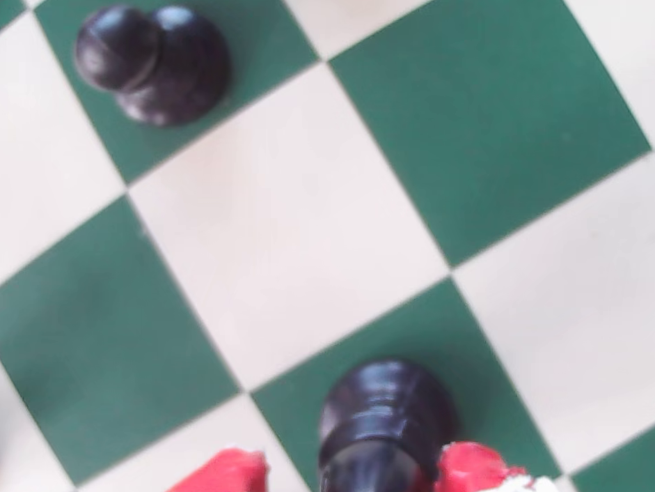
Prompt: What's the distance to the point near (374, 446) from the camera position? In centimeters, please. No need to be exact.
Response: 10

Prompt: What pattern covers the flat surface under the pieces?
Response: It has a checkered pattern of alternating green and white squares.

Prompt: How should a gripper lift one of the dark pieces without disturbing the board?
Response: Grip it gently and lift straight up

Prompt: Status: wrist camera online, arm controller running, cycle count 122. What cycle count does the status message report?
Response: 122

Prompt: camera to the surface at (185, 426) distance pls
In centimeters, please. No need to be exact.
Response: 13

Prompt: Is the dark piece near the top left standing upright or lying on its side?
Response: Standing upright

